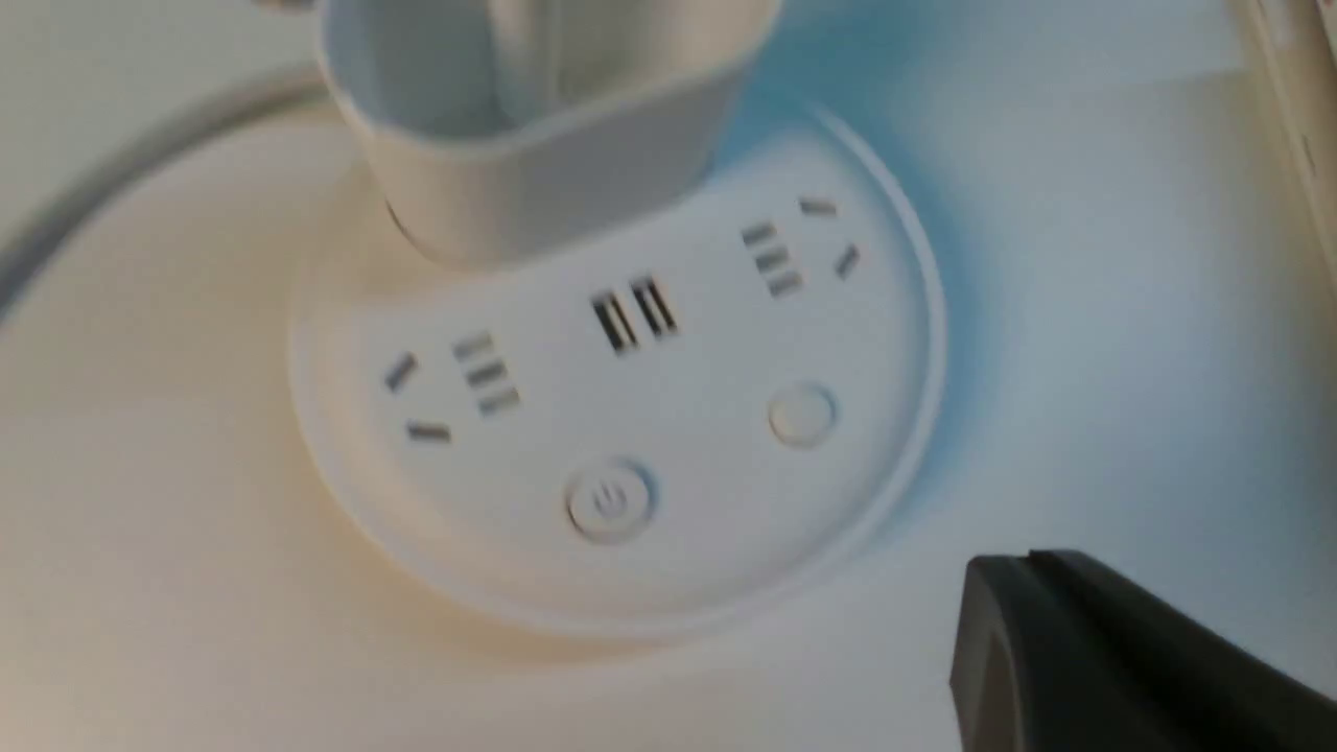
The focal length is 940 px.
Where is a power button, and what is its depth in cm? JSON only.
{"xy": [609, 501], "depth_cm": 17.8}
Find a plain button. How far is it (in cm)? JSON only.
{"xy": [800, 415], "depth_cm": 18.5}
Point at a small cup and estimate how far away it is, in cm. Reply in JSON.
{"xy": [522, 137], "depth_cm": 13.4}
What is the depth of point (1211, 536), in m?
0.22
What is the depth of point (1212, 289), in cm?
23.4
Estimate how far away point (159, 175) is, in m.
0.21
